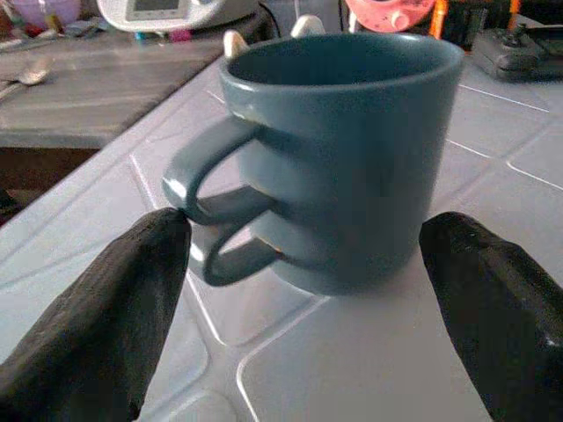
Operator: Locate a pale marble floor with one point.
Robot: Not visible
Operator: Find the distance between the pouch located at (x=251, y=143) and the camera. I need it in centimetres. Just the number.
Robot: No pouch in view
